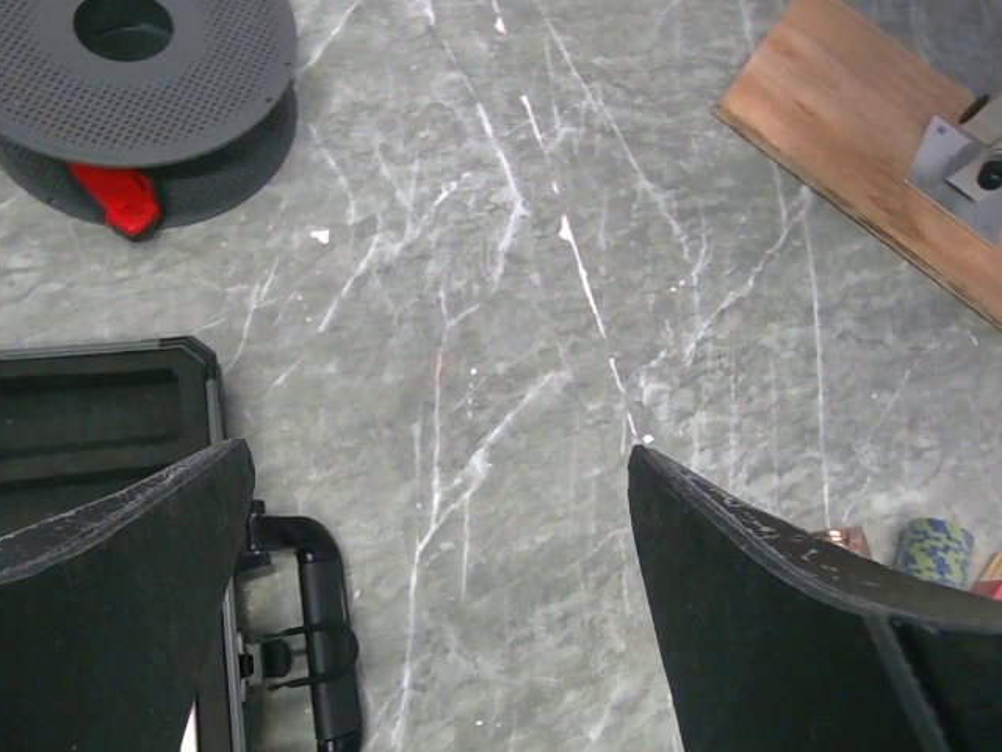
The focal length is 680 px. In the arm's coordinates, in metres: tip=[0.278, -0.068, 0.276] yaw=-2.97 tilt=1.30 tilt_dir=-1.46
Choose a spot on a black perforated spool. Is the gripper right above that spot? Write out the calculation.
Black perforated spool: pixel (201, 187)
Where the gripper would land: (347, 582)
Offset right in the image ≈ -0.116 m
Offset up in the image ≈ 0.244 m
Image right, in the arm's axes = (cos(yaw), sin(yaw)) = (cos(-2.97), sin(-2.97)) = (-0.985, -0.171)
Image up, in the arm's axes = (-sin(yaw), cos(yaw)) = (0.171, -0.985)
Move = offset right × image right + offset up × image up = -0.116 × (-0.985, -0.171) + 0.244 × (0.171, -0.985) = (0.156, -0.221) m
New position = tip + move = (0.278, -0.068) + (0.156, -0.221) = (0.434, -0.289) m
Distance to move = √(0.156² + (-0.221)²) = 0.271 m
Lined up (within 0.02 m)? 0.271 ≥ 0.02, so no
